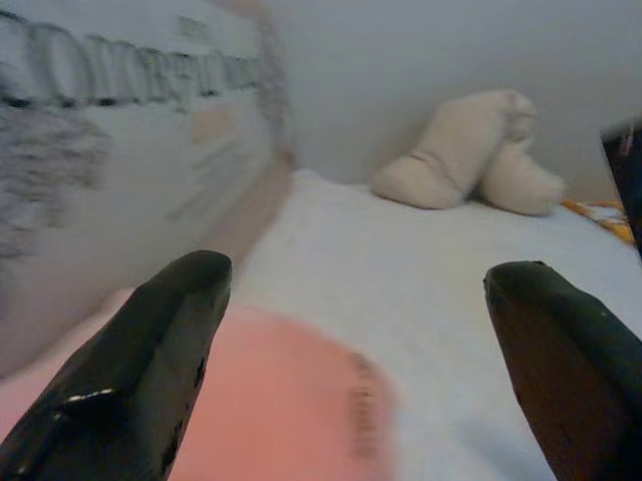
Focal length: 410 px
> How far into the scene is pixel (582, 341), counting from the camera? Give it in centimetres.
about 6.6 centimetres
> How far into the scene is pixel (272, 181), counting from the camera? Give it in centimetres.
about 81.6 centimetres
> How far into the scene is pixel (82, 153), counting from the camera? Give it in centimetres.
about 28.5 centimetres
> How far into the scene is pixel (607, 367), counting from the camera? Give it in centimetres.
about 6.1 centimetres
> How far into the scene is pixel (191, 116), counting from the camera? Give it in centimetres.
about 45.7 centimetres
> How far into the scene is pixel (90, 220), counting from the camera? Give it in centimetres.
about 29.2 centimetres
